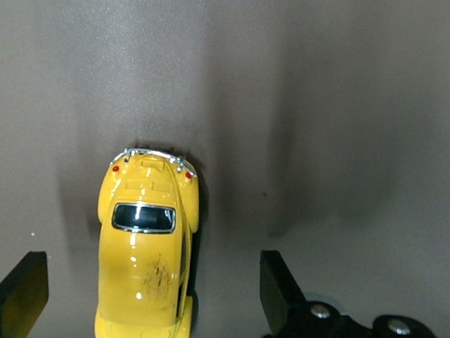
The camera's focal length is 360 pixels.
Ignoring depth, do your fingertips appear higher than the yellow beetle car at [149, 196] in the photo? no
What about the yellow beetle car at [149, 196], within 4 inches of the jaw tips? yes
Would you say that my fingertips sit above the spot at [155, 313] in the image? yes
